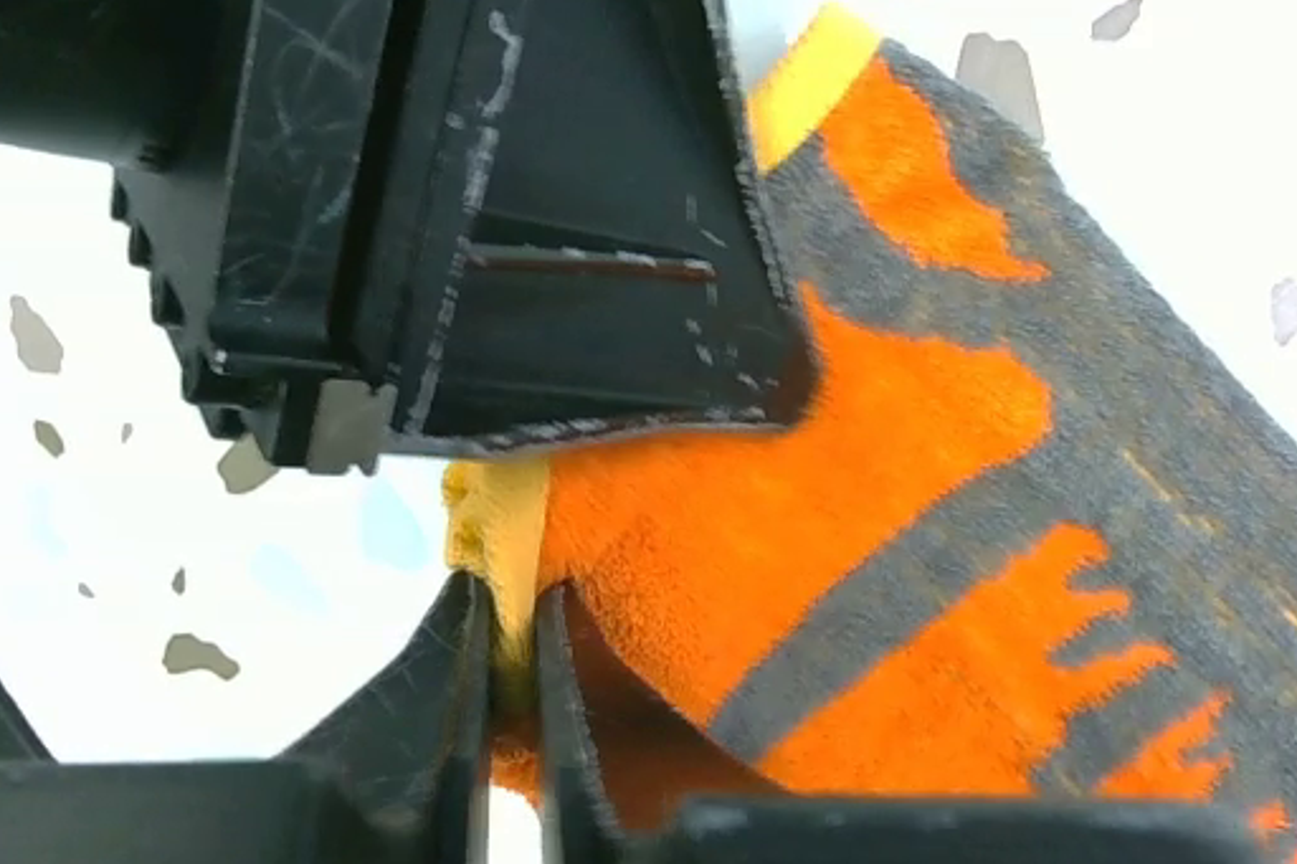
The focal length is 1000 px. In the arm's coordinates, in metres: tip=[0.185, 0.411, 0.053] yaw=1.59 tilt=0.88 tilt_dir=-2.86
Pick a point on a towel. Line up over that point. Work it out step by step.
Towel: at (1014, 571)
Spot straight below the gripper: (514, 598)
Gap right in the picture ~ 0.072 m
Gap up in the picture ~ 0.004 m
Picture right, in the arm's axes = (cos(yaw), sin(yaw)) = (cos(1.59), sin(1.59)) = (-0.019, 1.000)
Picture up, in the arm's axes = (-sin(yaw), cos(yaw)) = (-1.000, -0.019)
Move = gap right * picture right + gap up * picture up = 0.072 * (-0.019, 1.000) + 0.004 * (-1.000, -0.019) = (-0.005, 0.072) m
Goal = tip + move = (0.185, 0.411) + (-0.005, 0.072) = (0.180, 0.483) m
Length of the move = sqrt((-0.005)**2 + 0.072**2) = 0.072 m
Lined up before moving (within 0.02 m)? 0.072 >= 0.02, so no
